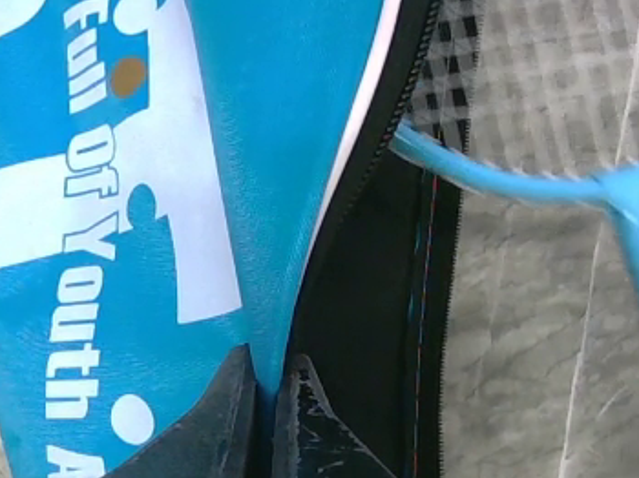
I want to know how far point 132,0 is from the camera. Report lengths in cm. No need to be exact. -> 18 cm
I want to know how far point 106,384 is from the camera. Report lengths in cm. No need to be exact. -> 17 cm
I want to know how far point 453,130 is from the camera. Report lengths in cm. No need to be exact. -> 28 cm
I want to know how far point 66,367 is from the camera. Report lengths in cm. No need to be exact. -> 18 cm
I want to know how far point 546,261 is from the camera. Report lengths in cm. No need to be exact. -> 29 cm
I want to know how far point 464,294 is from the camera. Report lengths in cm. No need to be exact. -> 28 cm
